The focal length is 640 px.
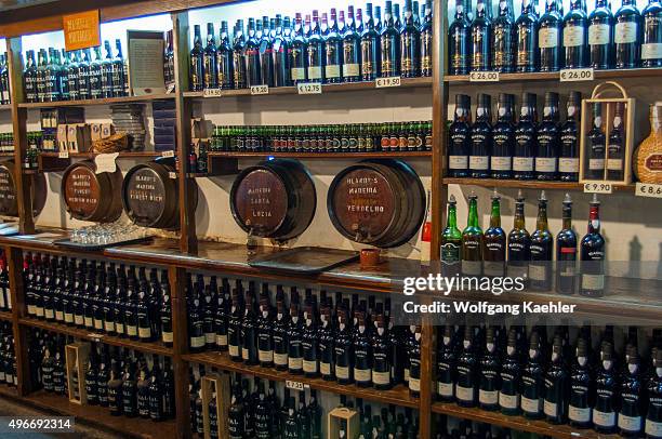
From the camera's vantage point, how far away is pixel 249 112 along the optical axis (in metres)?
3.59

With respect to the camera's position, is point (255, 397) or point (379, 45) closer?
point (379, 45)

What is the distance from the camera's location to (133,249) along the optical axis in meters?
3.66

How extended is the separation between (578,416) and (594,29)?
1472 millimetres

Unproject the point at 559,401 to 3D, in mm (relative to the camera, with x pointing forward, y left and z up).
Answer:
(2527, -906, -722)

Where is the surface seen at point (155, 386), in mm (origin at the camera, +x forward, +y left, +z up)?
(3809, 1049, -998)

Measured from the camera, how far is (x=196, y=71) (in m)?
3.40

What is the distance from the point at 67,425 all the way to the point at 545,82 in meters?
3.34

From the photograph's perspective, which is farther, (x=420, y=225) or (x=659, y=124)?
(x=420, y=225)

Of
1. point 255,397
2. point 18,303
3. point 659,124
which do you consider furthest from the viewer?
point 18,303

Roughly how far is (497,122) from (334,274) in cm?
97

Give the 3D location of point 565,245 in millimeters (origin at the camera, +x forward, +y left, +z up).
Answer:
(2438, -895, -101)

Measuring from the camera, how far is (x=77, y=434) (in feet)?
12.5

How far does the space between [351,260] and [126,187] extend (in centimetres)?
156

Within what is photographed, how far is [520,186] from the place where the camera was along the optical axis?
8.14 ft

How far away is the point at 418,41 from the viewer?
9.16 feet

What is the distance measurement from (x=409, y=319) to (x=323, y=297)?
1.48 ft

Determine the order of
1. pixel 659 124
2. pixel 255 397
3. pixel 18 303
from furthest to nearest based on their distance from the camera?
1. pixel 18 303
2. pixel 255 397
3. pixel 659 124

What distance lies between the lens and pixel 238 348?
11.0 feet

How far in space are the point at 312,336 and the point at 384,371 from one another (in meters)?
0.41

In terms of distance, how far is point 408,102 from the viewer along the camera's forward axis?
309 cm

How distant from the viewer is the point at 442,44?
2602 mm
